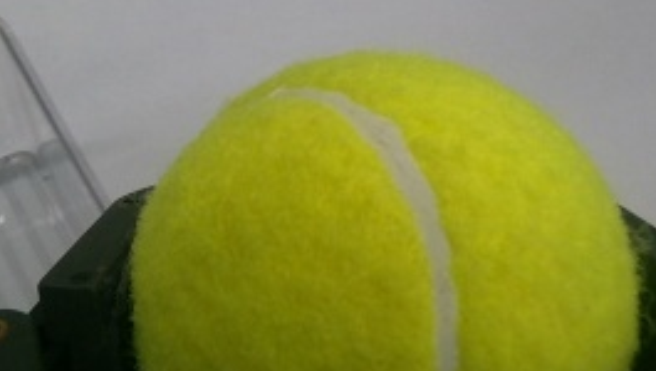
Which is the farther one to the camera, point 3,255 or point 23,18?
point 23,18

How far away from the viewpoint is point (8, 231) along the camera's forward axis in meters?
0.206

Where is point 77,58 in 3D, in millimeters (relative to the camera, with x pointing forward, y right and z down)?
(255, -120, -61)

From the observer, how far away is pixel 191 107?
0.257 meters

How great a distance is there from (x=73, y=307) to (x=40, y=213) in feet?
0.553

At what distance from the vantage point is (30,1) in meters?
0.264

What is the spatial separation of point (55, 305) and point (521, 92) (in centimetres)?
30.0

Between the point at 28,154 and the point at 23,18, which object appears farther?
the point at 23,18

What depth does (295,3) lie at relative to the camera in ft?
1.009

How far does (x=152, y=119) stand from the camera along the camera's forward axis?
0.248m

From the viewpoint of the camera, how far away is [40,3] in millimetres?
265

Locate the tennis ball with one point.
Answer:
(384, 288)

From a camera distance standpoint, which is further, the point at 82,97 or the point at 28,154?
the point at 82,97

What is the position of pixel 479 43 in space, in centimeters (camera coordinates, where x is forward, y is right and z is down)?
(33.1, 9.0, -8.5)

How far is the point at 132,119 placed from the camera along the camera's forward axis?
0.245m

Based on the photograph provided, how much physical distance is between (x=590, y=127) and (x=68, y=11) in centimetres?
29.2

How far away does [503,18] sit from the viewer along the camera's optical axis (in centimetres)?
34.8
